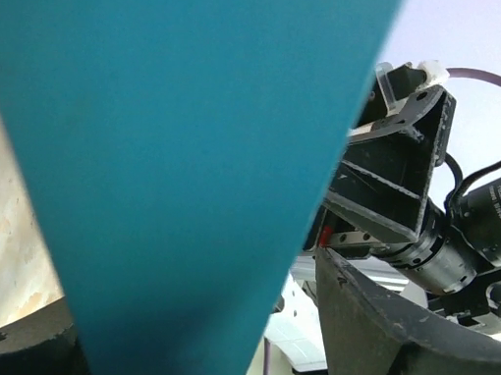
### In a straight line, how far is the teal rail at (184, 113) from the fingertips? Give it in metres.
0.11 metres in a straight line.

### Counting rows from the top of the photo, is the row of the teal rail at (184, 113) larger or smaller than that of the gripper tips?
The row number is smaller for the teal rail at (184, 113).

